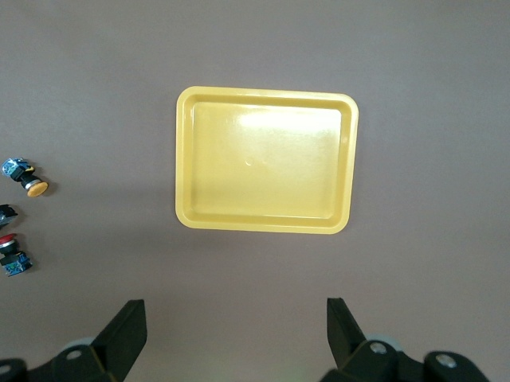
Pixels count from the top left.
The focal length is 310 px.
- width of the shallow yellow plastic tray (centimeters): 33.4
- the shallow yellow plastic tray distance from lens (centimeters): 59.9
